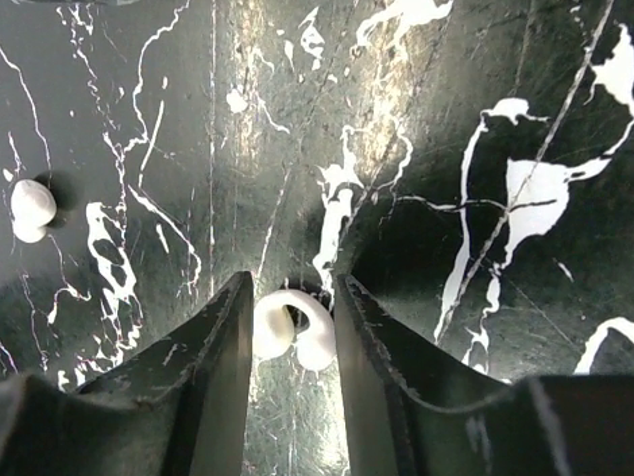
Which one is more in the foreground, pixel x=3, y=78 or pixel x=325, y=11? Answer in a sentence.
That would be pixel x=325, y=11.

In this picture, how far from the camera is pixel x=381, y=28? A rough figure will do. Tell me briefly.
Maybe 116 millimetres.

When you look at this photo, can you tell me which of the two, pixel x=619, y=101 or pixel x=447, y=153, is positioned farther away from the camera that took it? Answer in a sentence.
I'd go with pixel x=447, y=153.

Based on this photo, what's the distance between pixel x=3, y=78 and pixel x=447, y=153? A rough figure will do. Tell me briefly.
Estimated: 172 millimetres.

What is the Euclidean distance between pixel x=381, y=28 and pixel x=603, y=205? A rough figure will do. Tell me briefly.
Roughly 60 millimetres.

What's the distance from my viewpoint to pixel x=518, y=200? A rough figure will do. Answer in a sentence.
The depth is 117 millimetres.

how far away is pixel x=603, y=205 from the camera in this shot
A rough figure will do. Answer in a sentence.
That's 109 millimetres.

